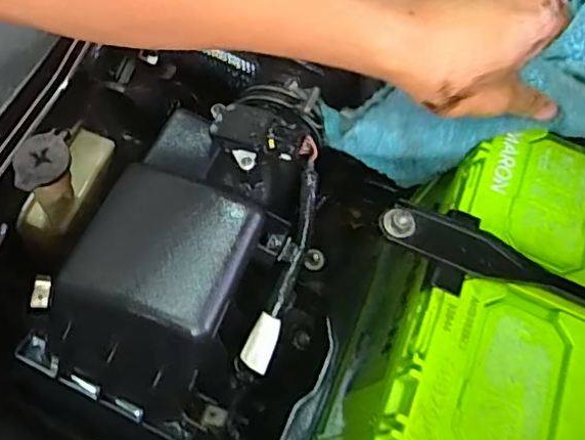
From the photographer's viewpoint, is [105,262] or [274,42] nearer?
[274,42]

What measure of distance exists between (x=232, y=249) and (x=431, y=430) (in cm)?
13.5

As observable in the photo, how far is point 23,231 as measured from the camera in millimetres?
511

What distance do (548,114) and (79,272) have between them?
0.295 m

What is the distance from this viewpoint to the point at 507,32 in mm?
315

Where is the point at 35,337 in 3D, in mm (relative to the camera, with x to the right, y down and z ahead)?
(-173, 78, 396)

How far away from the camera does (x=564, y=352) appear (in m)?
0.340

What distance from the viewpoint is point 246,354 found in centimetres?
38.1

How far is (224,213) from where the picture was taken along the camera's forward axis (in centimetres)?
35.4

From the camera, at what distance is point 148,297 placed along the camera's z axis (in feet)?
1.100

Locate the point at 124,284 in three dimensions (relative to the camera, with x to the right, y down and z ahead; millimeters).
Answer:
(-96, 37, 339)

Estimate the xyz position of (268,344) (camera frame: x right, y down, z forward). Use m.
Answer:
(-0.016, 0.075, 0.376)

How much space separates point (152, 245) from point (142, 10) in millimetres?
146

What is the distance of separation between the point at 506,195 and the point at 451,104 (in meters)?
0.071

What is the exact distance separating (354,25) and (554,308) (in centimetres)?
18.8

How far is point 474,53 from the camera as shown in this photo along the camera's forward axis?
1.037 ft

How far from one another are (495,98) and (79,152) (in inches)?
14.67

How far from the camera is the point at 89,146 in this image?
0.548 m

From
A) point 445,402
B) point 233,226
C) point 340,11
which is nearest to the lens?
point 340,11

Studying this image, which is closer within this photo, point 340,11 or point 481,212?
point 340,11

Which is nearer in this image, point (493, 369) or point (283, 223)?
point (493, 369)

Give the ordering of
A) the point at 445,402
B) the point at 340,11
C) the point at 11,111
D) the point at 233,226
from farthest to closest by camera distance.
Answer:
1. the point at 11,111
2. the point at 233,226
3. the point at 445,402
4. the point at 340,11

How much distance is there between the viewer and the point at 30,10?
245mm
